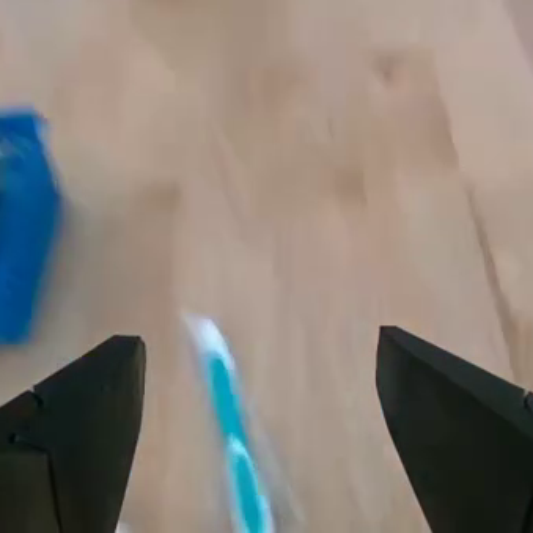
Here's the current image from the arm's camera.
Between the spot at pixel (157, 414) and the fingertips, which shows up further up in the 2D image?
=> The fingertips.
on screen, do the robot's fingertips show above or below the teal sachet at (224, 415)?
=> Above.
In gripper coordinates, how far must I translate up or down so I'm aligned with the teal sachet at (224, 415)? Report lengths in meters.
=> down by 0.084
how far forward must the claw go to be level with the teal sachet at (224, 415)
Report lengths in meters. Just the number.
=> 0.086
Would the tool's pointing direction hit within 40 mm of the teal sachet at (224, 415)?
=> Nope.
